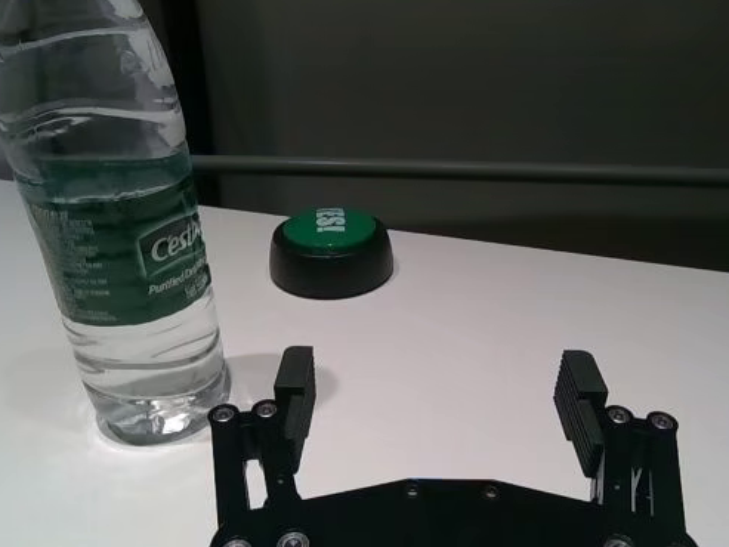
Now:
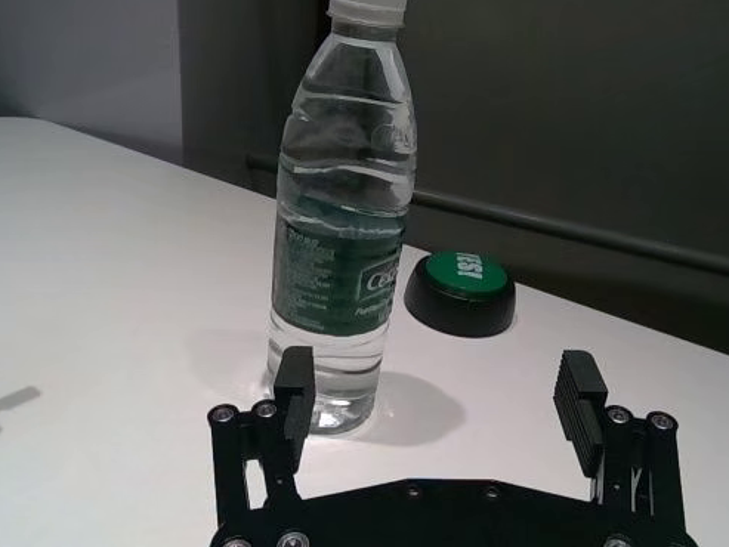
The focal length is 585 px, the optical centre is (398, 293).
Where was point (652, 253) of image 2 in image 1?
[551, 178]
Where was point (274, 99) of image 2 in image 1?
hidden
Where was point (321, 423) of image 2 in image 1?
[166, 429]
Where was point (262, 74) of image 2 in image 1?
hidden
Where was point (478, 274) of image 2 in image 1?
[340, 227]
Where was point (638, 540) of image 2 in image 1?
on the gripper
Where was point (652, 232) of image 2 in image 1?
[554, 159]
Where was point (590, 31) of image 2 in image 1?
out of view
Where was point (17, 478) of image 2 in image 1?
out of view
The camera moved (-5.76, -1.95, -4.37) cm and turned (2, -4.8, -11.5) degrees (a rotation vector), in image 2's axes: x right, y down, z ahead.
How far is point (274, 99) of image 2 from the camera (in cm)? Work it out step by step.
Same point in image 1: hidden, so can't triangulate
Depth: about 88.8 cm
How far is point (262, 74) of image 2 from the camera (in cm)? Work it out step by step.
Same point in image 1: hidden, so can't triangulate
Depth: about 83.0 cm
